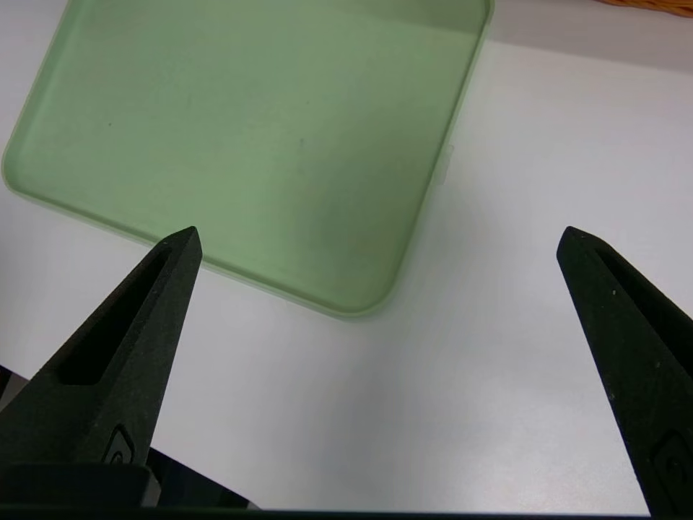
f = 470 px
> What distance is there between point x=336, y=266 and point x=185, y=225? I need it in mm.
130 mm
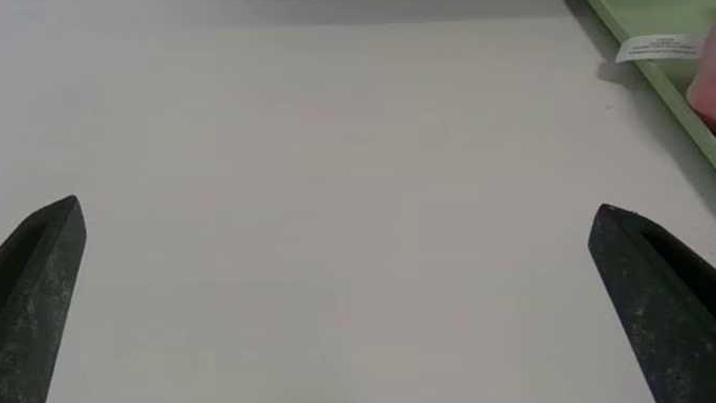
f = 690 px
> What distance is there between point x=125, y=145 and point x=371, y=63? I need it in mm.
143 mm
